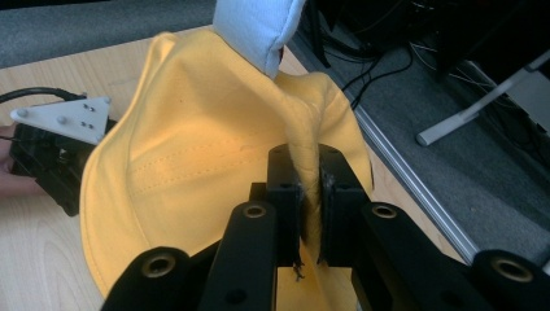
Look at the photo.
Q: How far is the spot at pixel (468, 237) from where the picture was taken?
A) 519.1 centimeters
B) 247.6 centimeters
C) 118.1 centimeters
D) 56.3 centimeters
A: C
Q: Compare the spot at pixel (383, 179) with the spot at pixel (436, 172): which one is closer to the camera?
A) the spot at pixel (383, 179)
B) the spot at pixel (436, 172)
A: A
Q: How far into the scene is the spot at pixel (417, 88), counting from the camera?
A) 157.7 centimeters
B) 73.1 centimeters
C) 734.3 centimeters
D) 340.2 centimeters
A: A
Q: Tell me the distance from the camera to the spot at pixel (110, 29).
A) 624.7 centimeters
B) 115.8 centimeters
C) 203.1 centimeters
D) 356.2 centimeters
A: B
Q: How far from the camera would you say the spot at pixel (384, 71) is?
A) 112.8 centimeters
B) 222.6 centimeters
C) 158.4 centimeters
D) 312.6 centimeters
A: C
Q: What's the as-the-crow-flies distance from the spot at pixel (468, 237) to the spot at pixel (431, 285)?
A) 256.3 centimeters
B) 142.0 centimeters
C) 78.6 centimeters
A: B
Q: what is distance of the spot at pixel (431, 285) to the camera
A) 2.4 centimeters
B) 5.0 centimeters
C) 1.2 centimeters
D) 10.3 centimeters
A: B
